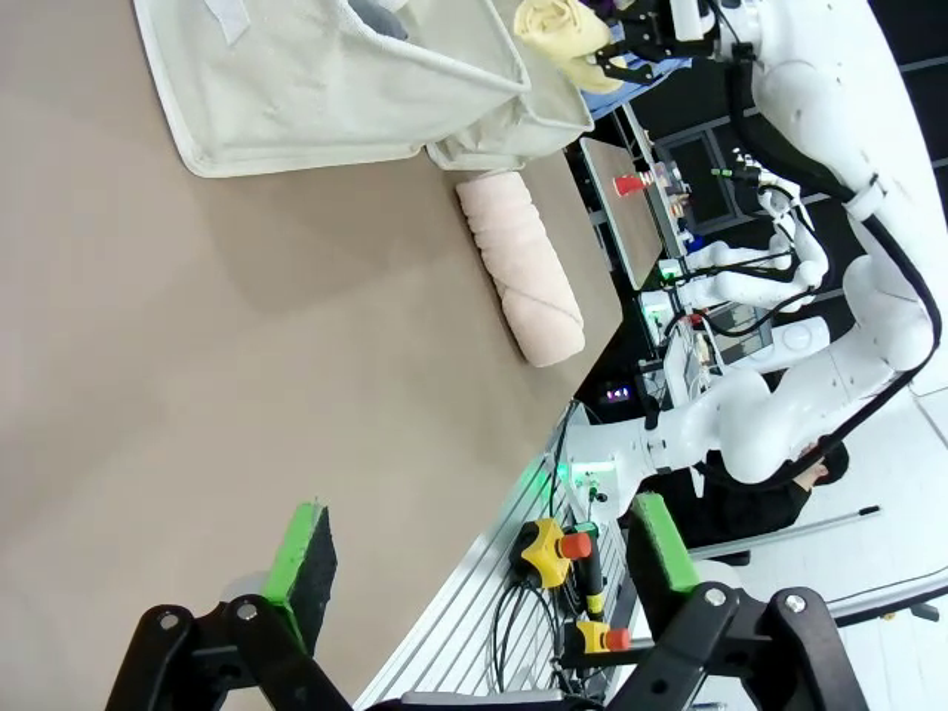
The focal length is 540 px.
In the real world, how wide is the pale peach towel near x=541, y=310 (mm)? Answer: 71 mm.
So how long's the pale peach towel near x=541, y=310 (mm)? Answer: 209 mm.
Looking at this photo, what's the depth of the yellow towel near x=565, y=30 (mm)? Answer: 485 mm.
